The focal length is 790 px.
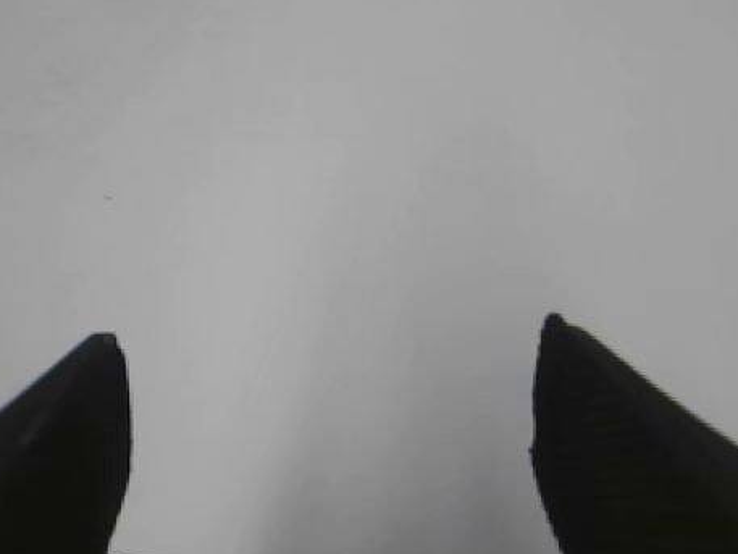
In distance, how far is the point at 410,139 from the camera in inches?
17.27

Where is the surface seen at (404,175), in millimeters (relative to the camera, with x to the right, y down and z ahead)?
(19, -55, 426)

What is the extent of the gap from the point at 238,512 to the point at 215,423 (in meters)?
0.04

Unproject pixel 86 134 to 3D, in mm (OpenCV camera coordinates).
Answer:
(-154, -78, 424)

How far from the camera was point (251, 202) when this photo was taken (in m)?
0.41

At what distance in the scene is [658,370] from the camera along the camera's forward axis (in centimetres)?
38.2

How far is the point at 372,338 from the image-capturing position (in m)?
0.38

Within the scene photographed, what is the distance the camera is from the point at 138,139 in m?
0.42

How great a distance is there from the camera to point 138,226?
0.40 m

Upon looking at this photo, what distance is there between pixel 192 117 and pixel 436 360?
192mm

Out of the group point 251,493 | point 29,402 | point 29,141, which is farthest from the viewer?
point 29,141

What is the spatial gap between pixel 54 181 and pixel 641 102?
1.097 ft

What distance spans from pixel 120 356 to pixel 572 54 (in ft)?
1.40

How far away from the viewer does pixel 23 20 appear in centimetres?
46.2

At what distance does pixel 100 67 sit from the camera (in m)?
0.45

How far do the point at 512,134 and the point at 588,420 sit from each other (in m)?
0.36

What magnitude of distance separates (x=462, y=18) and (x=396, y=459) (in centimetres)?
28.2

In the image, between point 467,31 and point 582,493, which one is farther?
point 467,31

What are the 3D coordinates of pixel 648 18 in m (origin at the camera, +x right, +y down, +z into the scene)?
(0.178, -0.165, 0.504)

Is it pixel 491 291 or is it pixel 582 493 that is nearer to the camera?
pixel 582 493

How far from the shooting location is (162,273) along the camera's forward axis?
0.39 meters

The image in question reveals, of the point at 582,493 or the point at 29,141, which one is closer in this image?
the point at 582,493

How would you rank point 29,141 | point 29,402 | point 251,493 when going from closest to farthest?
point 29,402 < point 251,493 < point 29,141
